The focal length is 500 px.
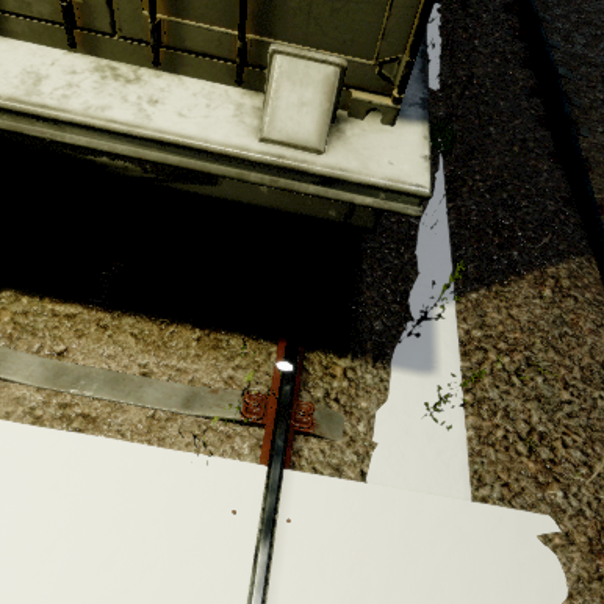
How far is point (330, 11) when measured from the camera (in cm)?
220

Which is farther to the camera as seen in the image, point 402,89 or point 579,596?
point 579,596

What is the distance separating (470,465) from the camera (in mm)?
3047

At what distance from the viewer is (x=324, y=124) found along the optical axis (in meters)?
2.21

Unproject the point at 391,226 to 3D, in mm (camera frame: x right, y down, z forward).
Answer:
(761, -607, 4469)

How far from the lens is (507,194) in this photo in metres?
4.88

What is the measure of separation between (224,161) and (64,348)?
1.79 meters

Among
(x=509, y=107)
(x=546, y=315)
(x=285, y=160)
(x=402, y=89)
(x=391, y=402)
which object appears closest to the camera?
(x=285, y=160)

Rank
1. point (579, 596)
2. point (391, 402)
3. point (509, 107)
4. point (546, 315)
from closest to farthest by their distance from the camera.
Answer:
point (579, 596), point (391, 402), point (546, 315), point (509, 107)

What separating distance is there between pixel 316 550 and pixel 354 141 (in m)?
2.01

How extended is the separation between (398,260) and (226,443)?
2.15m

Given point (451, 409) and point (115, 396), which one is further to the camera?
point (451, 409)

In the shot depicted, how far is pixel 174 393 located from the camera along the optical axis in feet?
10.1

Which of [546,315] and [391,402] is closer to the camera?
[391,402]

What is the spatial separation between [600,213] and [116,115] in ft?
13.5

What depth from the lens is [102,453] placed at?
8.67ft

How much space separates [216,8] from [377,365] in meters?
2.25

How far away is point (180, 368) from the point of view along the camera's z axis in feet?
10.6

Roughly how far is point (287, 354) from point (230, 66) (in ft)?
5.10

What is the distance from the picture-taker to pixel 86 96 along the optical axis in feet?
7.29

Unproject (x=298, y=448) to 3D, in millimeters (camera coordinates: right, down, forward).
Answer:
(-26, 913, 2981)

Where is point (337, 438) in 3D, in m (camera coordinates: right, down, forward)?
(0.22, 0.87, 3.06)

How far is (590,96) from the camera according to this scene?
252 inches
